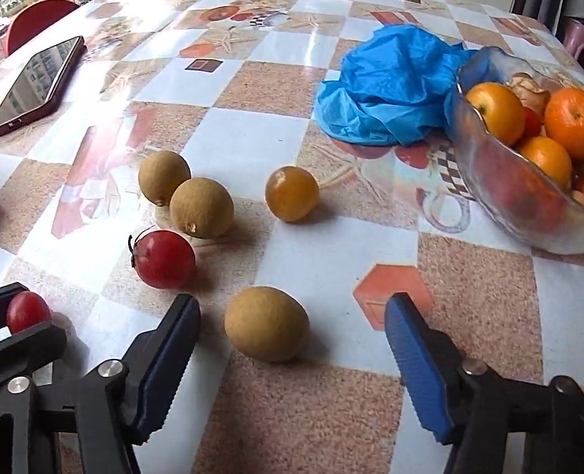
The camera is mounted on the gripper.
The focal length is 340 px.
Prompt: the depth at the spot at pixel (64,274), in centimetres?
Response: 13.3 cm

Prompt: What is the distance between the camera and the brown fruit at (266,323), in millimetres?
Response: 102 mm

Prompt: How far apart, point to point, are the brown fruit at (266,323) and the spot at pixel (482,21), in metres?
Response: 0.452 m

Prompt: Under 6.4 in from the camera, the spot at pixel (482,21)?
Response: nope

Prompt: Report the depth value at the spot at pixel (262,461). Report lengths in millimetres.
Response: 96 mm

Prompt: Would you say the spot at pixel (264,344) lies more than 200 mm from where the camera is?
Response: nope

